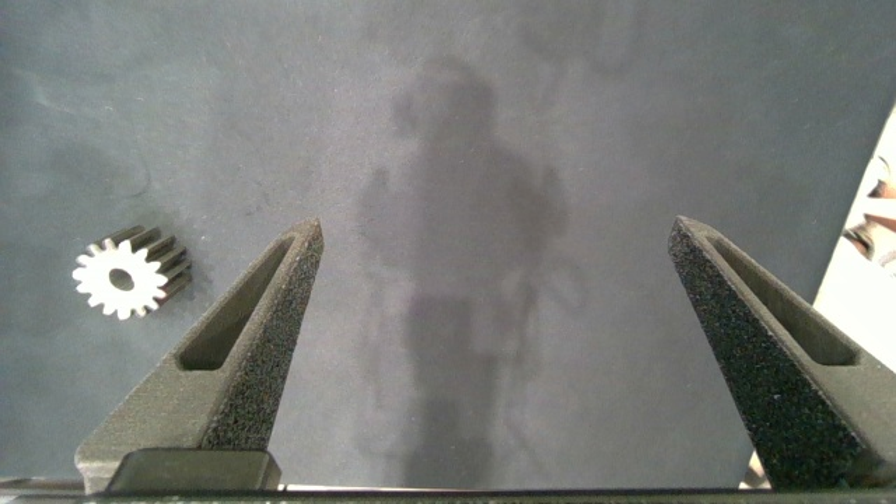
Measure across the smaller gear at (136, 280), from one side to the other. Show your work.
Real size ≈ 4.9 cm
Edges: (114, 234), (150, 309)
Size in pixels = √((150 − 114)² + (309 − 234)²) = 83 px
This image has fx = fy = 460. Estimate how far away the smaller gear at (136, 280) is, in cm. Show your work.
Distance = focal length × real size ÷ size in pixels = 460 × 4.9 ÷ 83 = 27.2 cm
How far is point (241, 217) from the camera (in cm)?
29.0
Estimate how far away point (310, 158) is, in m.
0.280
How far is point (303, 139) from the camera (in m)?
0.276
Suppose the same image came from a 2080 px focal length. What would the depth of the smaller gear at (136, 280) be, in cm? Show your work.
Distance = focal length × real size ÷ size in pixels = 2080 × 4.9 ÷ 83 = 122.8 cm
